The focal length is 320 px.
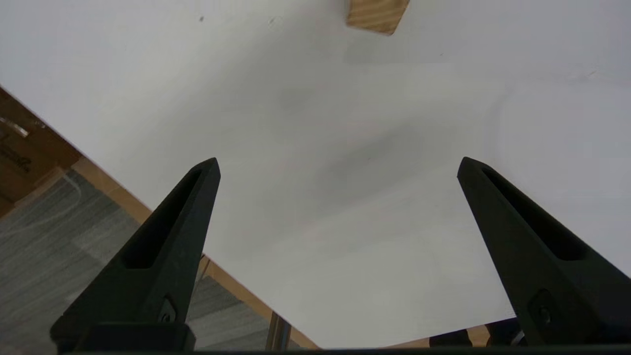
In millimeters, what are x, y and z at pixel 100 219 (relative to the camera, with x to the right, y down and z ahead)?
(-897, 151, 1286)

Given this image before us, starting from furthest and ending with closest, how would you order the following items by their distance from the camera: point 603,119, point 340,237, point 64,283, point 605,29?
1. point 64,283
2. point 340,237
3. point 603,119
4. point 605,29

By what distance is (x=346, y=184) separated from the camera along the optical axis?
0.223 meters

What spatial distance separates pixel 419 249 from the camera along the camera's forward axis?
25.5 centimetres

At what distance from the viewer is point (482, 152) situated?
0.200 metres

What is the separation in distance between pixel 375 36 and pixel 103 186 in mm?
1327

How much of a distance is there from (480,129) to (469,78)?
3.3cm

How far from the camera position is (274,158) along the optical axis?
21.6 centimetres

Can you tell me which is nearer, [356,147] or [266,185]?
[356,147]

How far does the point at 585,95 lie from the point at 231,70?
0.652 feet

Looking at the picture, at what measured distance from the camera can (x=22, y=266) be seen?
153.4cm

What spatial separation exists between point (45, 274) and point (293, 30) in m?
2.002

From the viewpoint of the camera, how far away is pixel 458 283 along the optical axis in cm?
27.5

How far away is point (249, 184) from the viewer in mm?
230

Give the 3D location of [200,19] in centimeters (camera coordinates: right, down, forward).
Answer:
(-6.4, -8.6, 16.8)

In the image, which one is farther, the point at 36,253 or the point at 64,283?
the point at 64,283

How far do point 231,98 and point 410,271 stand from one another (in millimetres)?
199

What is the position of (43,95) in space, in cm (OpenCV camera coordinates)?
(-17.8, -5.5, 20.2)

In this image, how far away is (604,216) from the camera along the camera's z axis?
221 millimetres

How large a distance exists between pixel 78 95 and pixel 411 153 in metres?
0.215

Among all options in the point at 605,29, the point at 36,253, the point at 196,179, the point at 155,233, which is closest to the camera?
the point at 155,233

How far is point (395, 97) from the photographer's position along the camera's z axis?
0.184 m
